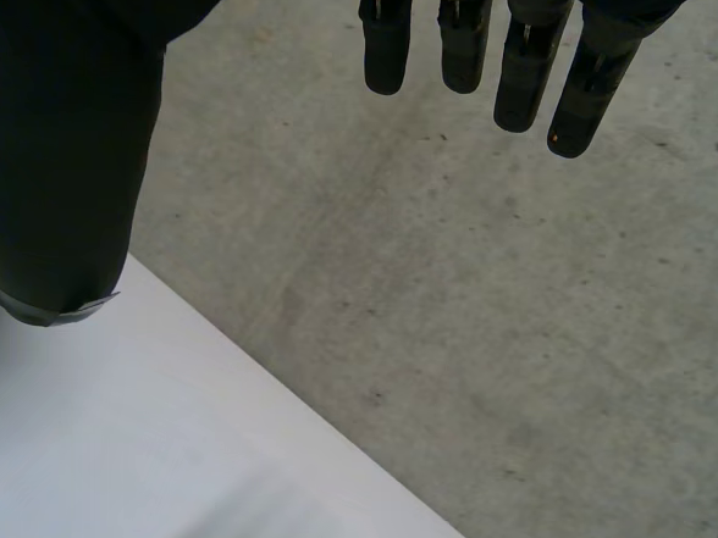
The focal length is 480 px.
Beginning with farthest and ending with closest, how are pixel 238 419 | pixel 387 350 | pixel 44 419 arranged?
1. pixel 387 350
2. pixel 238 419
3. pixel 44 419

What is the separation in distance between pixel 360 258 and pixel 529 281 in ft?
0.765

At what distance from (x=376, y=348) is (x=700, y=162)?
47.7cm

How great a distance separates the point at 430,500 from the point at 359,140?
0.517 meters

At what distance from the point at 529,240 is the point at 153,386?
1.604 ft

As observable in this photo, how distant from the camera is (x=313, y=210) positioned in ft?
2.343

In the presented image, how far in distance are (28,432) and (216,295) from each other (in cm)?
39.2

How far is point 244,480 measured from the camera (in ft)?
1.563

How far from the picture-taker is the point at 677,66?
58.7 cm

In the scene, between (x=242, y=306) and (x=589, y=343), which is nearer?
(x=589, y=343)

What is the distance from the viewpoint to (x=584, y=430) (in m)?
0.613

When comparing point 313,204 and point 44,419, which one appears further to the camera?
point 313,204

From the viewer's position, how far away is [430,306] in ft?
2.188

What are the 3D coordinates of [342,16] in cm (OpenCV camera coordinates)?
(-2.4, -37.4, 70.4)

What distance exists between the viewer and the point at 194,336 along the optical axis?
0.679 metres

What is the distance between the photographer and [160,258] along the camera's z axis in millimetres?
782

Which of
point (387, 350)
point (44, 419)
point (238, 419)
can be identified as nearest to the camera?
point (44, 419)

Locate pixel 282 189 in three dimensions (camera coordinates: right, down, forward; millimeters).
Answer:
(-115, -120, 728)

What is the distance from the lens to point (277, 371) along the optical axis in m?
0.726

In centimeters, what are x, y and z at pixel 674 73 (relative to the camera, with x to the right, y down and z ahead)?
(39.5, -24.5, 58.8)

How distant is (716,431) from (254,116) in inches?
29.69

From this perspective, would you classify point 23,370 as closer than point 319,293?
Yes

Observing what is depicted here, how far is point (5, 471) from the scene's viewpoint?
0.336 metres
